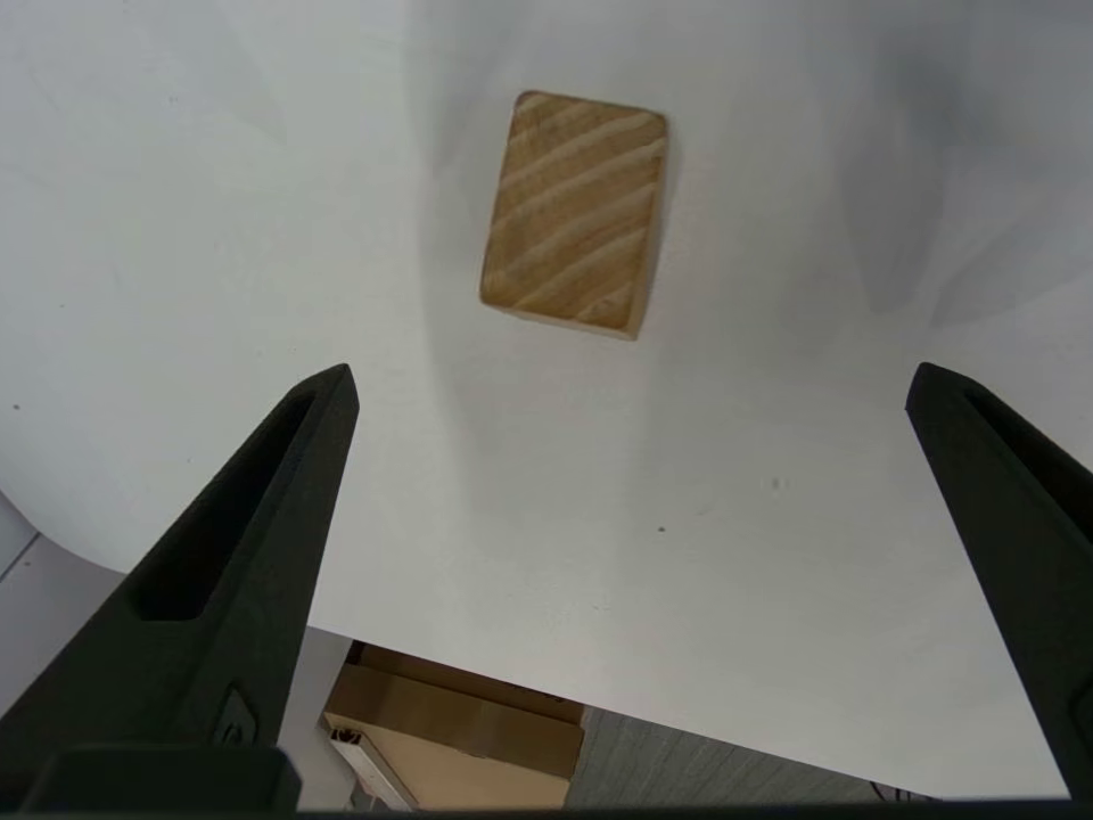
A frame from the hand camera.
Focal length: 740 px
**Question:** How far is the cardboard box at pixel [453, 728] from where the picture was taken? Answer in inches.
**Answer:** 33.8 inches

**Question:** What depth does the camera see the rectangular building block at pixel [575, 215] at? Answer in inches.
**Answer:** 4.6 inches

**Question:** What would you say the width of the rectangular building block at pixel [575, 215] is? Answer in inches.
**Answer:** 1.1 inches

